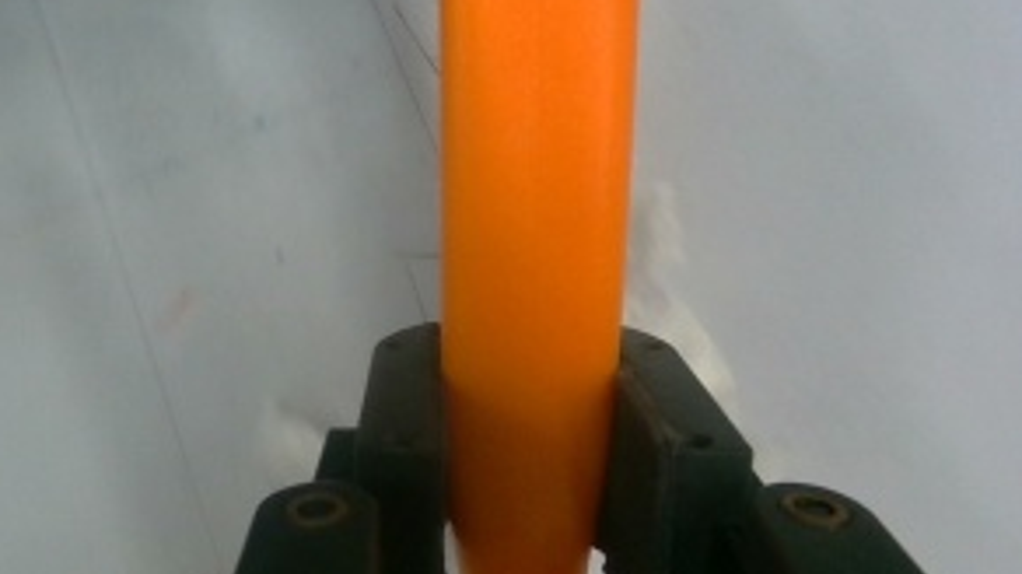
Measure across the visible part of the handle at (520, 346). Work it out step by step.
True span ≈ 2.1 cm
Endpoints: (442, 346), (617, 346)
Span in the image = 617 - 442 = 175 px
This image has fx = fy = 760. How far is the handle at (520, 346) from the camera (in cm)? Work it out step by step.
Depth = focal length × true span / span in the image = 760 × 2.1 / 175 = 9.1 cm
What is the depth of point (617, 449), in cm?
9.1
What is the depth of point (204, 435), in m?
0.20
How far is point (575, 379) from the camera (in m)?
0.09
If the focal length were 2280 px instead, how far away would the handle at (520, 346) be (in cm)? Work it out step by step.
Depth = focal length × true span / span in the image = 2280 × 2.1 / 175 = 27.4 cm
